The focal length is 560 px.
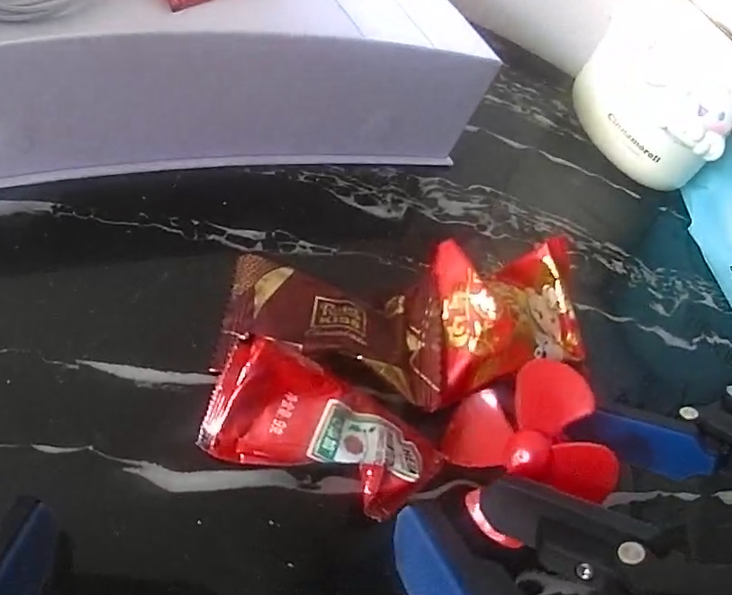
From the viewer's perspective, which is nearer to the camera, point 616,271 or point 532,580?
point 532,580

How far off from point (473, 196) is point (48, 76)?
176 millimetres

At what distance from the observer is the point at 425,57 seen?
0.188 m

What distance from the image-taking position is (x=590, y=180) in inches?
11.63

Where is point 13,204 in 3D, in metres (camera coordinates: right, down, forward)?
(-0.116, -0.035, 0.158)

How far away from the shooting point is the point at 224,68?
0.161 m

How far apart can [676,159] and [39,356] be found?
0.330 m

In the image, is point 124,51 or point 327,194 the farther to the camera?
point 327,194

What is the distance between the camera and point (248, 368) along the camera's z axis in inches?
5.29

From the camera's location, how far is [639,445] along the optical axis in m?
0.158

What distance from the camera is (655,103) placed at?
0.259 m

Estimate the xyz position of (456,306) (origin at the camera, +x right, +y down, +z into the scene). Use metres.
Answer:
(0.028, 0.002, 0.166)

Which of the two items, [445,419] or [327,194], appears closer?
[445,419]

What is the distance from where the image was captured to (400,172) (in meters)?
0.232

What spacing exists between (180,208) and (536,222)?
0.159 metres

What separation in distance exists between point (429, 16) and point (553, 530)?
0.217 m

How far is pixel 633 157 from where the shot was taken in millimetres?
295
